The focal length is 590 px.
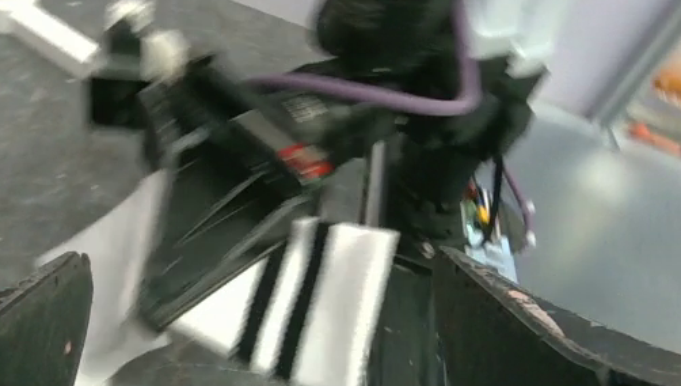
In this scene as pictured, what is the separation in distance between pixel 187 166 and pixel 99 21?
38.5cm

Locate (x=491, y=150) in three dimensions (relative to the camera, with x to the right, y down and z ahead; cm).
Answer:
(11.0, -3.2, 45.1)

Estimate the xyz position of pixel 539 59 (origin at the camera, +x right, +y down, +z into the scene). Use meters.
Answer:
(0.133, -0.091, 0.418)

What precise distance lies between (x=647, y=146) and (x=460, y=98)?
1.851 feet

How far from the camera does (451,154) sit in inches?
18.41

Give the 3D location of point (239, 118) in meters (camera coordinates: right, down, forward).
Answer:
(-0.047, -0.034, 0.264)

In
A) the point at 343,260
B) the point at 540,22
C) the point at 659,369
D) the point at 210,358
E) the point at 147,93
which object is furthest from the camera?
the point at 540,22

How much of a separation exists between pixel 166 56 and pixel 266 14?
43.8 centimetres

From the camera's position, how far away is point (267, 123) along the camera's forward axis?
265 mm

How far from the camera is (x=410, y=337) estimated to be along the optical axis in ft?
1.311

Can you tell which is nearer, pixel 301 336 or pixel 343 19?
pixel 301 336

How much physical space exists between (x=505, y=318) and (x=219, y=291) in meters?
0.151

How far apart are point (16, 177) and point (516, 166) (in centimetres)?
47.8

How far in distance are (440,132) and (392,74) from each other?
82 millimetres

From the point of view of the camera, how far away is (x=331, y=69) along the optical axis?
12.41 inches

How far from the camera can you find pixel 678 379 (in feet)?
0.244

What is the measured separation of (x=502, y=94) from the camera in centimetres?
41.6

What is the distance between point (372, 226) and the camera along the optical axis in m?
0.479

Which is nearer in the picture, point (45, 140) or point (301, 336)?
point (301, 336)

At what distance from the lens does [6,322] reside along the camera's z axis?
9.3 cm

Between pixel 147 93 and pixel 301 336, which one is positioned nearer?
pixel 301 336

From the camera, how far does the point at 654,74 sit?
751 mm

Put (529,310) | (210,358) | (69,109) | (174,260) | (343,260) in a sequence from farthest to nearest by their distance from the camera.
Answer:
(69,109) > (210,358) > (343,260) > (174,260) > (529,310)
